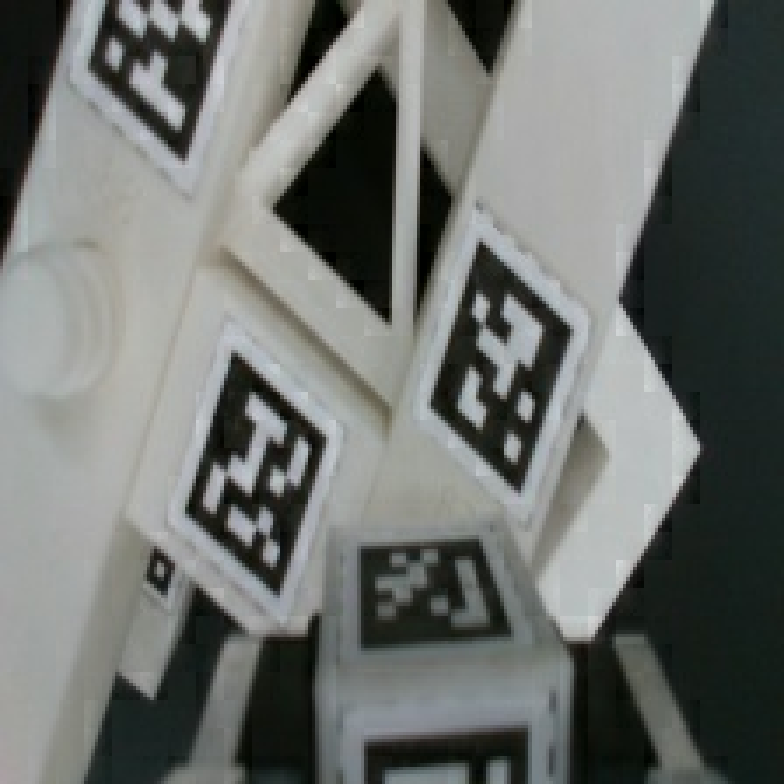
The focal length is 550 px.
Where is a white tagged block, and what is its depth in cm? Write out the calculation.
Position in the image: (257, 446)
Edges: (155, 425), (366, 490)
Size in pixels = sqrt((366 - 155)**2 + (490 - 425)**2) = 221 px
Actual size ~ 4.1 cm
Distance from the camera = focal length * actual size / size in pixels = 550 * 4.1 / 221 = 10.2 cm
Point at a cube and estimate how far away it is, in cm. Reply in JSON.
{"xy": [411, 680], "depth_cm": 6.4}
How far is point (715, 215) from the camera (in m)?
0.192
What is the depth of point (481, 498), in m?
0.109
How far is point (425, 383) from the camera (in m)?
0.107
